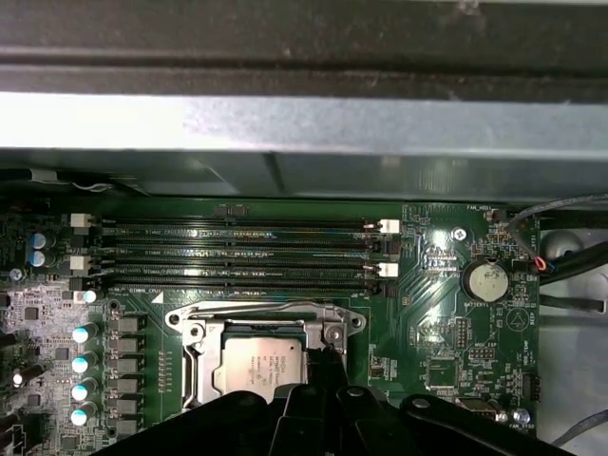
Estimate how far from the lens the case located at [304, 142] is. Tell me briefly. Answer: Around 4.5cm.
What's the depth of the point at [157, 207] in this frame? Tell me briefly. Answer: The point at [157, 207] sits about 19.4cm away.
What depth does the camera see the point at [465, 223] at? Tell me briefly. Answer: Approximately 19.6cm.
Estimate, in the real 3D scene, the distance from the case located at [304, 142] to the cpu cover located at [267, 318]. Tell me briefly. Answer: roughly 15.7cm
